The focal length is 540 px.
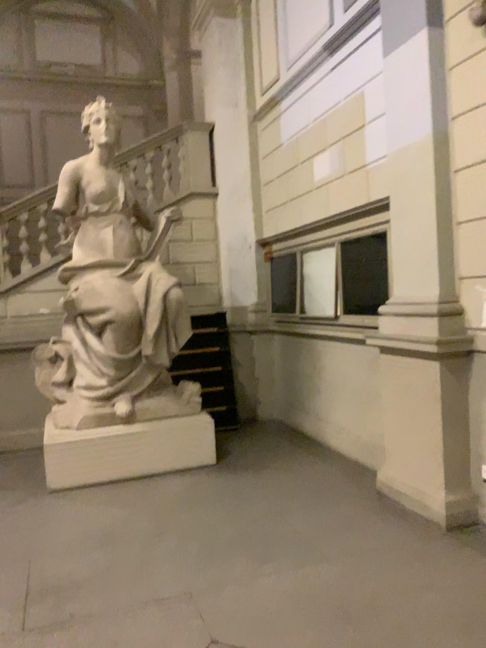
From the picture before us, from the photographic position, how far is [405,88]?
412cm

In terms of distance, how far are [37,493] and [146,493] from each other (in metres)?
0.96

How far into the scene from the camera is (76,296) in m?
4.95

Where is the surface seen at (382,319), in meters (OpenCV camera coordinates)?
(1.09, 0.02, 4.19)

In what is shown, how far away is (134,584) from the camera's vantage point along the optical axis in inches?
122

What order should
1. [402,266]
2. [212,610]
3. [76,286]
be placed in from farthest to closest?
[76,286], [402,266], [212,610]

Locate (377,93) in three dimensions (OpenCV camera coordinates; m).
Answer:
(1.14, -1.89, 4.56)

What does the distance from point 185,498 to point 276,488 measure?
0.75m

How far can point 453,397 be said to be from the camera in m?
3.69

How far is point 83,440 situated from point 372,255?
3.06 m

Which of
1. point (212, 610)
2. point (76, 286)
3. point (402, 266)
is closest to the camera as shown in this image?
point (212, 610)

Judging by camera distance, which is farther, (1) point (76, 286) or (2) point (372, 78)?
(1) point (76, 286)

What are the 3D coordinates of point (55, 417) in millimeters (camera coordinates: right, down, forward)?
(-1719, 930, 4980)

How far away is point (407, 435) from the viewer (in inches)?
161

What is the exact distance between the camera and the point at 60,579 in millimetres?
3172

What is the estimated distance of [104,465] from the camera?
4.88m

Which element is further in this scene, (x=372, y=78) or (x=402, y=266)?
(x=372, y=78)

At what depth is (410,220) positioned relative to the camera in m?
4.05

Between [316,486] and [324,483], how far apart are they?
0.09 m

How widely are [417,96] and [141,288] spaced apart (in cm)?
277

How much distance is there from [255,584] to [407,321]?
6.85 ft

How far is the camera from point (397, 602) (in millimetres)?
2793
